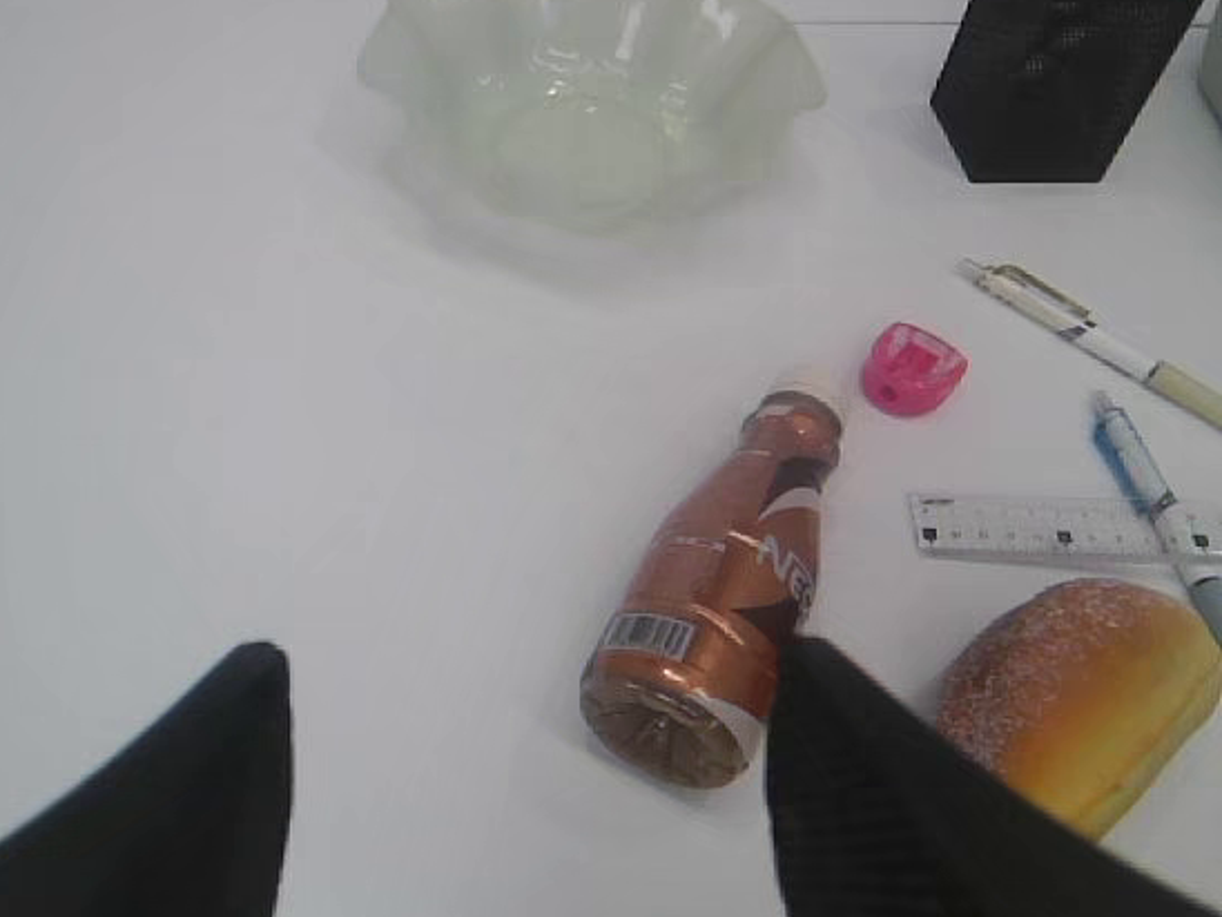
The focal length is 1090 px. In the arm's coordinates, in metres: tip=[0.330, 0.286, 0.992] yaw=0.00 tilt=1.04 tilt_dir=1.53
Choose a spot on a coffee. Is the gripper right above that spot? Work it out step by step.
Coffee: pixel (723, 599)
Where the gripper would land: below the picture
Error right in the picture ≈ 0.078 m
Error up in the picture ≈ 0.121 m
Picture right, in the arm's axes = (cos(yaw), sin(yaw)) = (cos(0.00), sin(0.00)) = (1.000, 0.000)
Picture up, in the arm's axes = (-sin(yaw), cos(yaw)) = (0.000, 1.000)
Move = error right × picture right + error up × picture up = 0.078 × (1.000, 0.000) + 0.121 × (0.000, 1.000) = (0.078, 0.121) m
New position = tip + move = (0.330, 0.286) + (0.078, 0.121) = (0.408, 0.407) m
Distance to move = √(0.078² + 0.121²) = 0.144 m
Lined up (within 0.02 m)? 0.144 ≥ 0.02, so no
